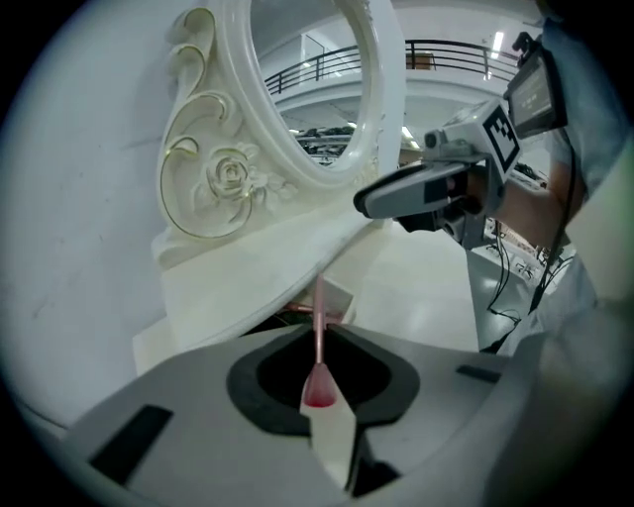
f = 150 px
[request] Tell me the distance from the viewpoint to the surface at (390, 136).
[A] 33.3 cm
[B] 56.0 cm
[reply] [B]
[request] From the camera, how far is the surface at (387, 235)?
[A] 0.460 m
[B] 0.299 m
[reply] [A]
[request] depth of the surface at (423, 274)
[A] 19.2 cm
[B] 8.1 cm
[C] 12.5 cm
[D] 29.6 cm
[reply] [D]
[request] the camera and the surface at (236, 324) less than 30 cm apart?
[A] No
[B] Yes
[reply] [B]
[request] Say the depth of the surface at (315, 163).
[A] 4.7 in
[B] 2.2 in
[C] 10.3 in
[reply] [C]
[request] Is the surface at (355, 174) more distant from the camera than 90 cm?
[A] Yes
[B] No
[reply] [B]
